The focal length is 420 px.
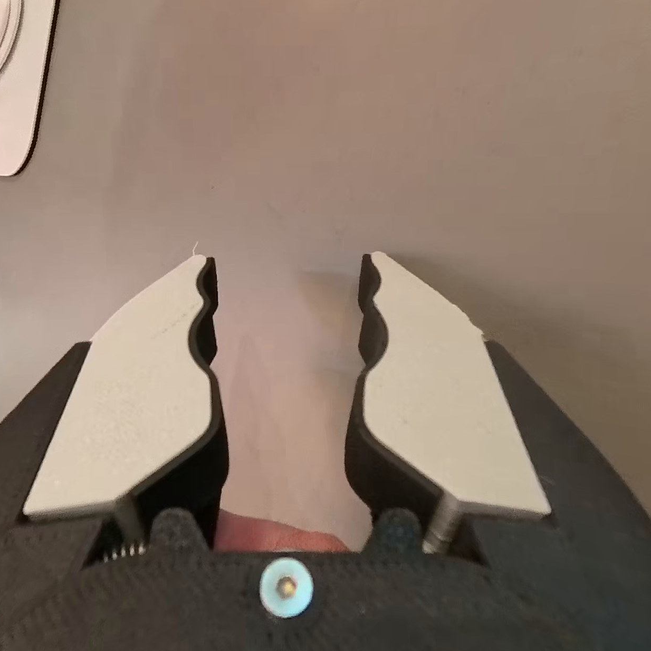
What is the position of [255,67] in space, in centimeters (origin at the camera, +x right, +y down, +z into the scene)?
(-3.1, -11.2, 17.2)

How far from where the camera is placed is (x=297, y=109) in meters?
0.162

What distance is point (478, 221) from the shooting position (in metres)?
0.130

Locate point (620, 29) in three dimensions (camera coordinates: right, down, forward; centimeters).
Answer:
(7.7, -7.8, 11.2)

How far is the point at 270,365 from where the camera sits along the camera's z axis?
16.7cm

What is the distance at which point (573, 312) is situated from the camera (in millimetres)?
119

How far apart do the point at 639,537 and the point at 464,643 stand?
0.032m

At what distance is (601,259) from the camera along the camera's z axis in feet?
0.379

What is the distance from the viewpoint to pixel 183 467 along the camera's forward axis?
6.7 centimetres

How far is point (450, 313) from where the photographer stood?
0.334 ft

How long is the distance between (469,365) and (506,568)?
38mm

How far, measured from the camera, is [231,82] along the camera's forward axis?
0.179 metres

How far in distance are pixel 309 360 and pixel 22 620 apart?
11.7cm

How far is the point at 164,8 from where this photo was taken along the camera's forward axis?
7.94 inches

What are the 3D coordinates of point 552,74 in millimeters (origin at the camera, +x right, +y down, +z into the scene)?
(63, -71, 120)
